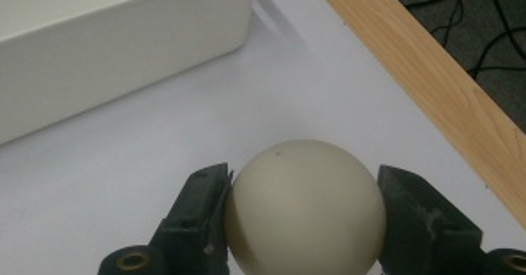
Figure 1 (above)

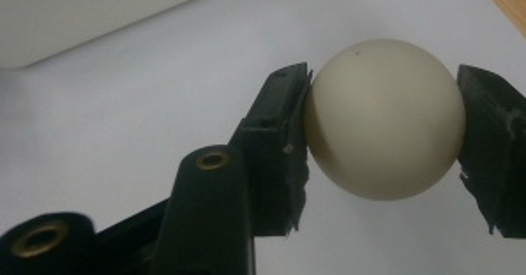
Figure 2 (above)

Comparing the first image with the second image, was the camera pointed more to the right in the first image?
yes
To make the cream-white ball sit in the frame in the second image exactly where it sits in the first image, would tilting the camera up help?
yes
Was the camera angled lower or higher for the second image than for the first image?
lower
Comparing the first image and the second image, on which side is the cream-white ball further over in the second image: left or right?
right
